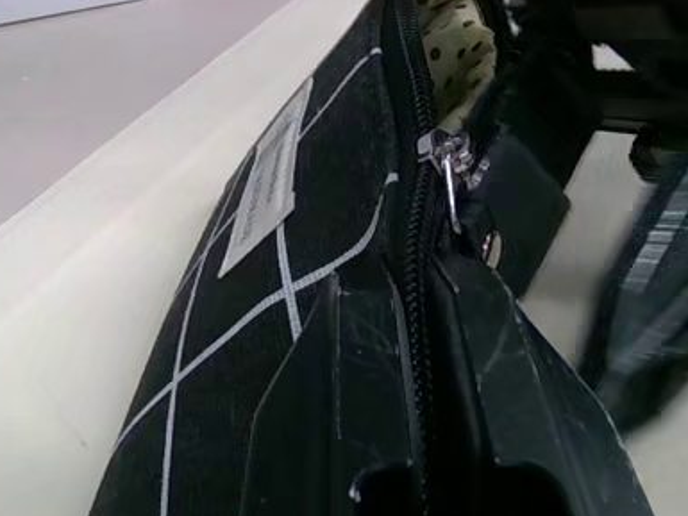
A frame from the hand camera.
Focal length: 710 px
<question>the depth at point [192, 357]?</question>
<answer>Somewhere near 153 mm.</answer>
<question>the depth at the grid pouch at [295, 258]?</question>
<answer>Somewhere near 130 mm.</answer>
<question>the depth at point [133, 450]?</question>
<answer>Somewhere near 156 mm.</answer>
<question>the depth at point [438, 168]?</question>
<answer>Somewhere near 109 mm.</answer>
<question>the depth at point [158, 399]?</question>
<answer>Somewhere near 159 mm.</answer>
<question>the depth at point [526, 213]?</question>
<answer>Somewhere near 131 mm.</answer>
